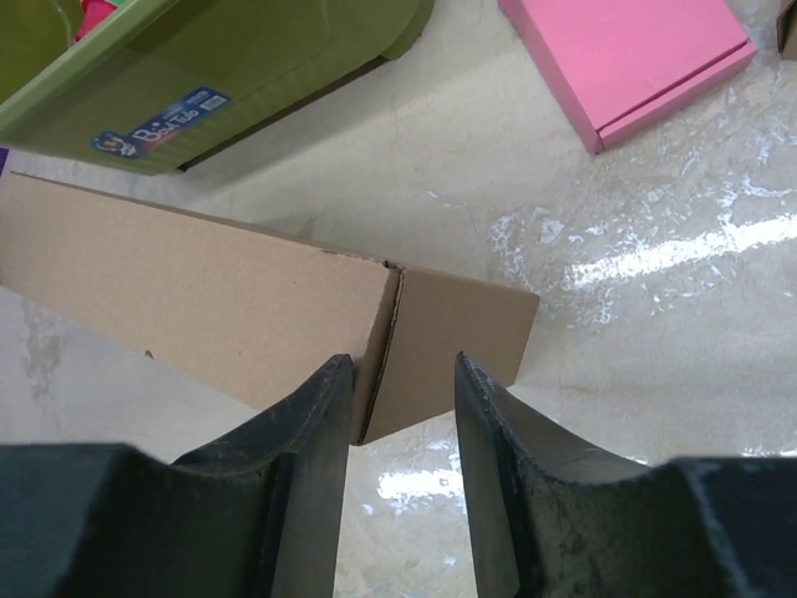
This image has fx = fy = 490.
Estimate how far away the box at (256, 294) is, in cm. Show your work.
Real span ≈ 6.0 cm
Edge pixels: (232, 396), (271, 234)
Span in the image = √((271 − 232)² + (396 − 234)²) = 167 px
Depth = focal length × real span ÷ span in the image = 490 × 6.0 ÷ 167 = 17.6 cm
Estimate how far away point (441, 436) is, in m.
0.338
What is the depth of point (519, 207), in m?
0.317
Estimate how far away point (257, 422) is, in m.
0.092
